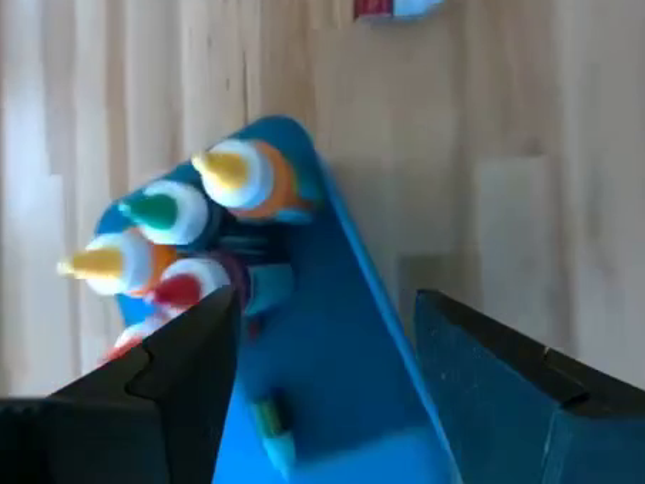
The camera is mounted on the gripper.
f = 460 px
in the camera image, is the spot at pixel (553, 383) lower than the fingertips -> Yes.
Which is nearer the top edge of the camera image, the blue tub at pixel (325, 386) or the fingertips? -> The fingertips are nearer the top of the camera image than the blue tub at pixel (325, 386).
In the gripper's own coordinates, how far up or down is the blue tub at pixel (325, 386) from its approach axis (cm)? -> 11.5 centimeters down relative to the gripper axis.
